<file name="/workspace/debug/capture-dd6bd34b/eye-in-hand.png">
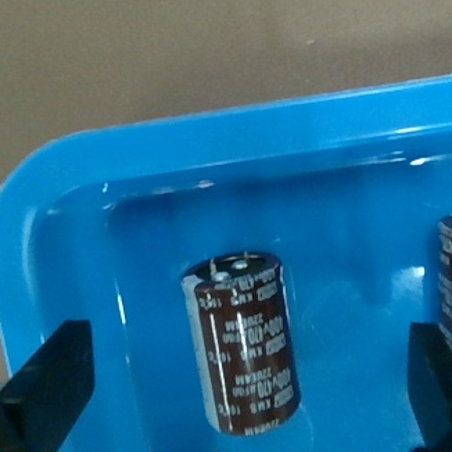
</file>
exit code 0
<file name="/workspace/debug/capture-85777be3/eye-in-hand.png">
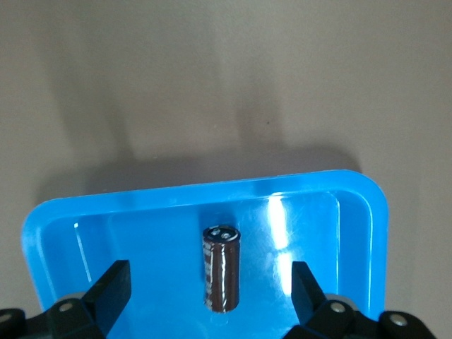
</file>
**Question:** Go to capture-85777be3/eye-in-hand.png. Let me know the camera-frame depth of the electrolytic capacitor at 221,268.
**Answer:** 20.1 cm.

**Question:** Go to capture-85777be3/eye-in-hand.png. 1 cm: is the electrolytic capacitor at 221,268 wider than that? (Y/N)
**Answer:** Y.

